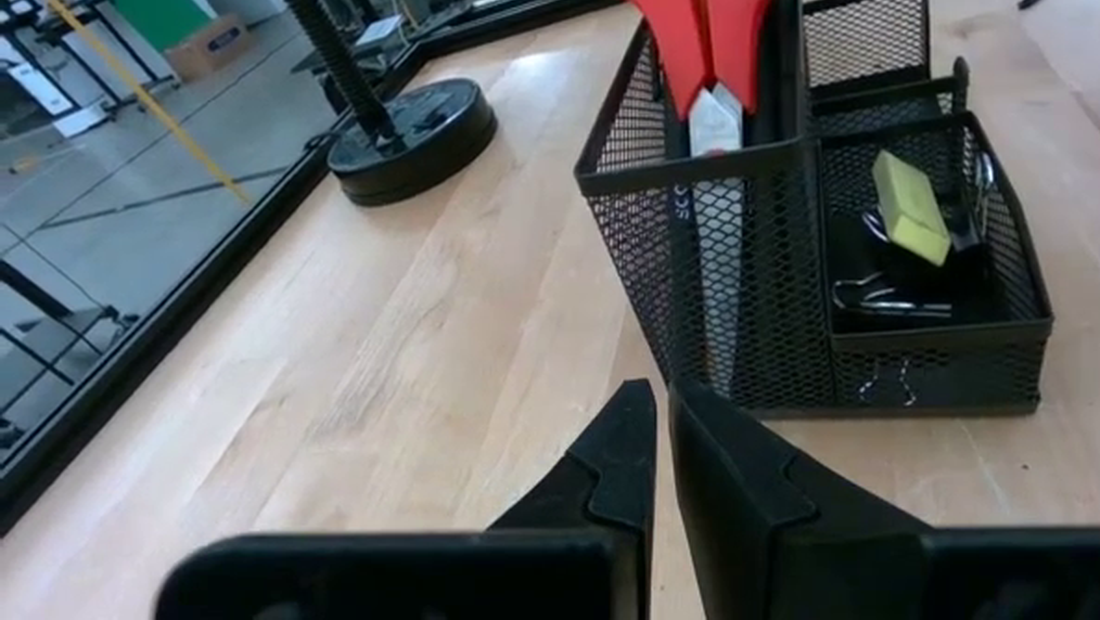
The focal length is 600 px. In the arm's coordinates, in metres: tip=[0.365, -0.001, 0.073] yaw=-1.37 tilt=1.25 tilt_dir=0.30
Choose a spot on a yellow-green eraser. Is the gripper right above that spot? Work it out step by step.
Yellow-green eraser: at (909, 203)
Going straight down, the gripper lands at: (728, 591)
Gap right in the picture ≈ 0.082 m
Gap up in the picture ≈ 0.098 m
Picture right, in the arm's axes = (cos(yaw), sin(yaw)) = (cos(-1.37), sin(-1.37)) = (0.199, -0.980)
Picture up, in the arm's axes = (-sin(yaw), cos(yaw)) = (0.980, 0.199)
Move = gap right × picture right + gap up × picture up = 0.082 × (0.199, -0.980) + 0.098 × (0.980, 0.199) = (0.112, -0.061) m
Goal = tip + move = (0.365, -0.001) + (0.112, -0.061) = (0.477, -0.062) m
Length of the move = √(0.112² + (-0.061)²) = 0.128 m
Lined up (within 0.02 m)? 0.128 ≥ 0.02, so no
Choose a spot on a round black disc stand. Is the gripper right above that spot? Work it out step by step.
Round black disc stand: at (410, 129)
Going straight down, the gripper lands at: (728, 591)
Gap right in the picture ≈ -0.164 m
Gap up in the picture ≈ 0.325 m
Picture right, in the arm's axes = (cos(yaw), sin(yaw)) = (cos(-1.37), sin(-1.37)) = (0.199, -0.980)
Picture up, in the arm's axes = (-sin(yaw), cos(yaw)) = (0.980, 0.199)
Move = gap right × picture right + gap up × picture up = -0.164 × (0.199, -0.980) + 0.325 × (0.980, 0.199) = (0.286, 0.225) m
Goal = tip + move = (0.365, -0.001) + (0.286, 0.225) = (0.651, 0.224) m
Length of the move = √(0.286² + 0.225²) = 0.364 m
Lined up (within 0.02 m)? 0.364 ≥ 0.02, so no
